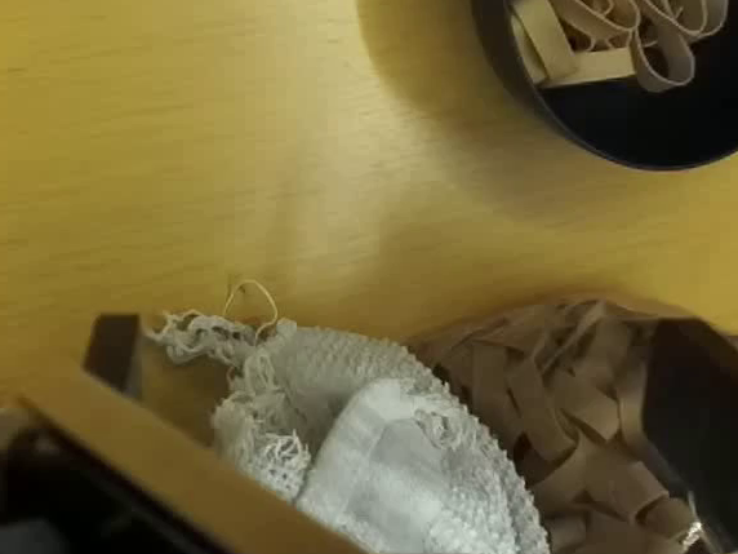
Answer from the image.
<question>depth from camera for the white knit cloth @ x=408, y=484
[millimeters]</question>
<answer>Approx. 305 mm.</answer>
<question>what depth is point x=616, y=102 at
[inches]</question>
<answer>Approx. 18.4 in.</answer>
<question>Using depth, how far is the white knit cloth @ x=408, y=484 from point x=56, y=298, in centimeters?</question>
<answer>Approx. 17.7 cm.</answer>
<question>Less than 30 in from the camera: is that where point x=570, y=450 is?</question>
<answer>Yes.</answer>
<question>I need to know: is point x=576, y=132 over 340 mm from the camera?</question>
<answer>Yes.</answer>
